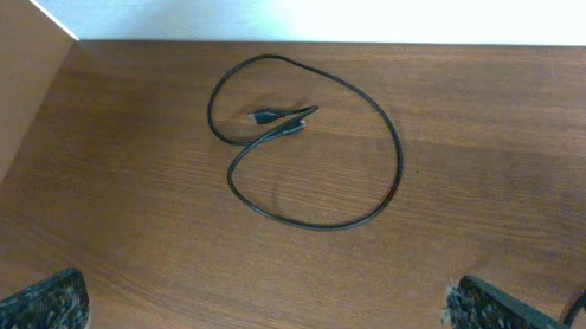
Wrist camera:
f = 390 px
Relative to the camera, the brown wooden table near (514, 146) sits at a depth of 44.5 centimetres.
In this image, the depth of point (437, 179) is roughly 45.5 centimetres.
The camera sees point (85, 160) at a depth of 61.8 centimetres.
Point (414, 237) appears at a camera distance of 43.8 centimetres.
The distance between the lens and point (566, 180) is 41.8 centimetres.
